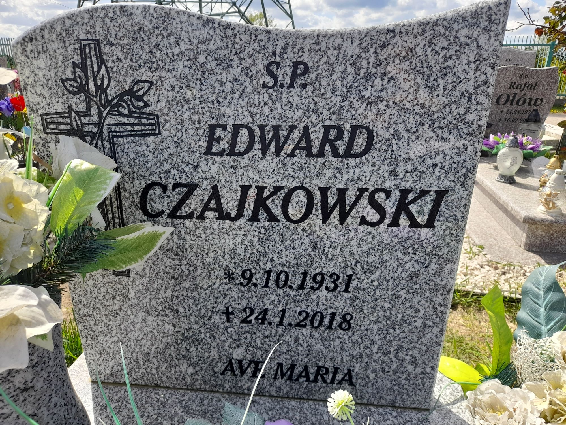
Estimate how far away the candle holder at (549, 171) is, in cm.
261.6
